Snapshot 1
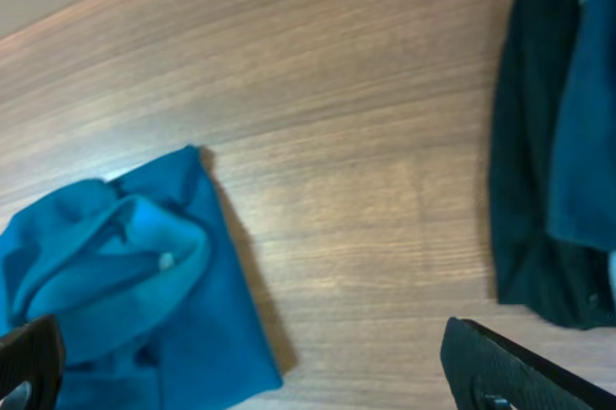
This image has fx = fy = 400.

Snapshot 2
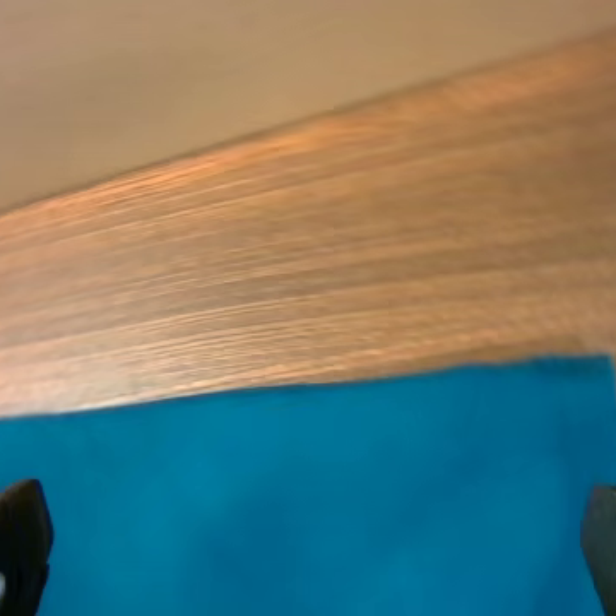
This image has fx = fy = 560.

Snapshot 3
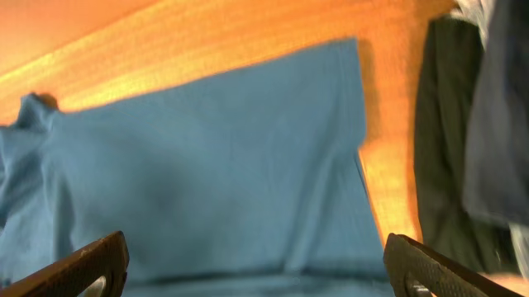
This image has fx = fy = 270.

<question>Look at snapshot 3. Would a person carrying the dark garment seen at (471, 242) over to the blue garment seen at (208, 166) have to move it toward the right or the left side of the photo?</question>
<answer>Left</answer>
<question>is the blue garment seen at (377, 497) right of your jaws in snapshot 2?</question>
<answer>Yes</answer>
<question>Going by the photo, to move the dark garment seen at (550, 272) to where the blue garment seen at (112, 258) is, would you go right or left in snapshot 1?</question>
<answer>Left</answer>
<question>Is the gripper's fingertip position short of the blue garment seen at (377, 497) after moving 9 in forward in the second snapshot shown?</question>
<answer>No</answer>
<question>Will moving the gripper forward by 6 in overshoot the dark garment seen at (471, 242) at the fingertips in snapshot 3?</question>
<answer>Yes</answer>
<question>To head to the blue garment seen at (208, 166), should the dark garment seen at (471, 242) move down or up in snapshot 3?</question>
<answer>Up</answer>
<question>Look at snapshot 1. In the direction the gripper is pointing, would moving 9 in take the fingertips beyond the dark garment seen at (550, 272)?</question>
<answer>Yes</answer>
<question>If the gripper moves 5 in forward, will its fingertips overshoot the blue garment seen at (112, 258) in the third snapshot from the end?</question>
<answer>No</answer>
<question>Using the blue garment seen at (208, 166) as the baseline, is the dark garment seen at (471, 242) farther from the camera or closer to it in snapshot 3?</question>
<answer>Closer</answer>
